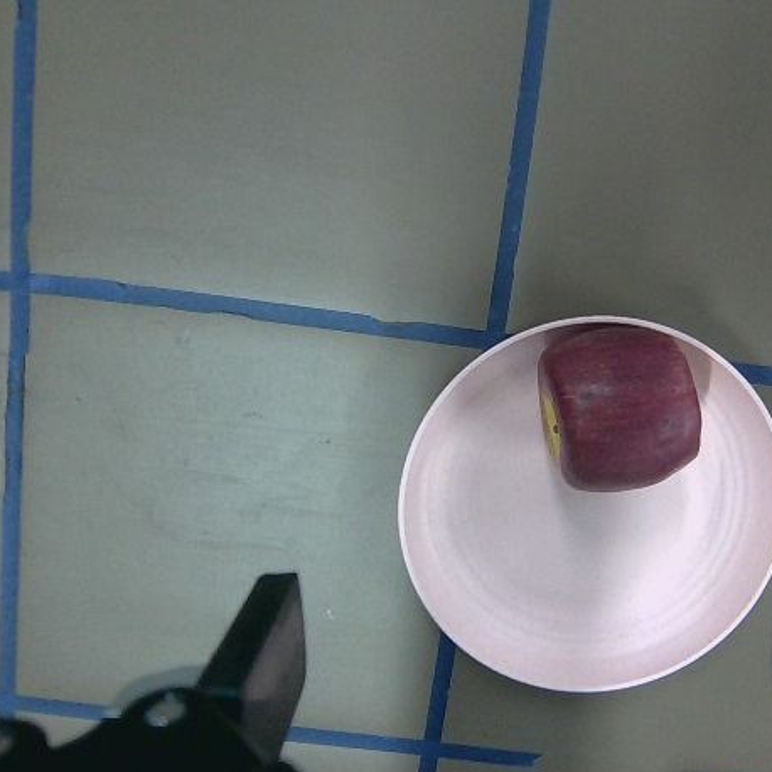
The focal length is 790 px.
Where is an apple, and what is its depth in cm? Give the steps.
Pixel: (622, 420)
Opposite edges: (603, 326), (636, 488)
Size in pixels = sqrt((636 - 603)^2 + (488 - 326)^2) = 165 px
Real size ≈ 7.5 cm
Depth = focal length * real size / size in pixels = 790 * 7.5 / 165 = 35.9 cm
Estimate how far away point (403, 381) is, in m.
0.410
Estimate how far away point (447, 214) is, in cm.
39.3
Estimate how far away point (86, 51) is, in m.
0.373
